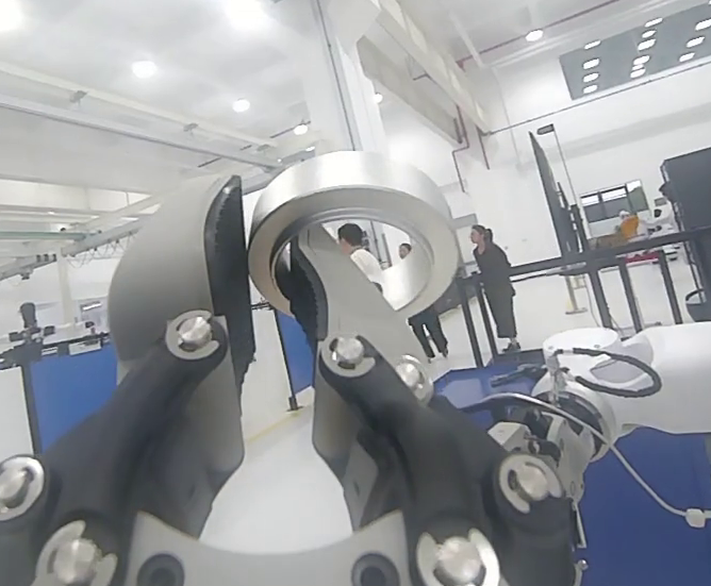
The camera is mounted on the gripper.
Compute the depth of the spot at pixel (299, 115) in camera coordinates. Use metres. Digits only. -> 6.209
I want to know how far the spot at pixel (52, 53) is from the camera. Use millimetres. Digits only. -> 3921
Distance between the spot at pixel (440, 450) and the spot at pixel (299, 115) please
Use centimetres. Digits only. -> 656.7
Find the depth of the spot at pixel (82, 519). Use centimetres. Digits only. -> 6.4
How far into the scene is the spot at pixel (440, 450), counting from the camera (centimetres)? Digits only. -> 8.1
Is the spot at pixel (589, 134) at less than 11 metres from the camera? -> yes
